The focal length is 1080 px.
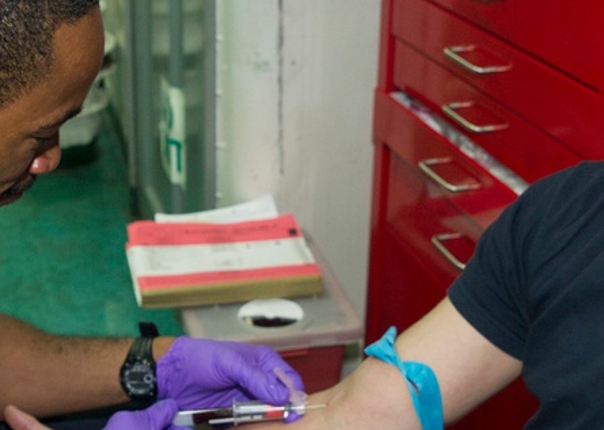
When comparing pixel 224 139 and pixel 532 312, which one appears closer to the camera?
pixel 532 312

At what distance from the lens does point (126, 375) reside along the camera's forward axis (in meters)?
1.55

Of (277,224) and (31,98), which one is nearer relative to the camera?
(31,98)

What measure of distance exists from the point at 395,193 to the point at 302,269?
283 mm

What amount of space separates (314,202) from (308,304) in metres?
0.48

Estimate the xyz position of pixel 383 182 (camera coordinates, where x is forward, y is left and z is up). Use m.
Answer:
(2.26, -0.17, 0.07)

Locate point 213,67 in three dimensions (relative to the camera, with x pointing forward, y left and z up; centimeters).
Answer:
(234, 19, 31)

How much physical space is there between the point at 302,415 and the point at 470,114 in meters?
0.68

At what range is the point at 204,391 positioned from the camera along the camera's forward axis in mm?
1527

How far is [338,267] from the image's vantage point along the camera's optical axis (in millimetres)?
2571

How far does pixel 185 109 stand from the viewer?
103 inches

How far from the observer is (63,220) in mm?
3519

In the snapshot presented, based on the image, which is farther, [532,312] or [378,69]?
[378,69]

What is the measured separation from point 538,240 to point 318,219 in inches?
50.9

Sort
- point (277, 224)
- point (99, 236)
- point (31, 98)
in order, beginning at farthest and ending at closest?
point (99, 236) > point (277, 224) > point (31, 98)

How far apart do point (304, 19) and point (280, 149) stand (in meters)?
0.29

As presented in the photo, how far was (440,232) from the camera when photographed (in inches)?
78.0

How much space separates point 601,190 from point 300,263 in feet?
3.13

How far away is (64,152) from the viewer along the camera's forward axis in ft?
12.7

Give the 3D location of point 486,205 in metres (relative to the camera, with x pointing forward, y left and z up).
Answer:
(1.77, -0.31, 0.02)

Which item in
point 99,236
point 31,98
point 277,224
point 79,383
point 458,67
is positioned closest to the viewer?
point 31,98

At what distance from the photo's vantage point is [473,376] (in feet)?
4.26

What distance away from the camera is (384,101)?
2.18m
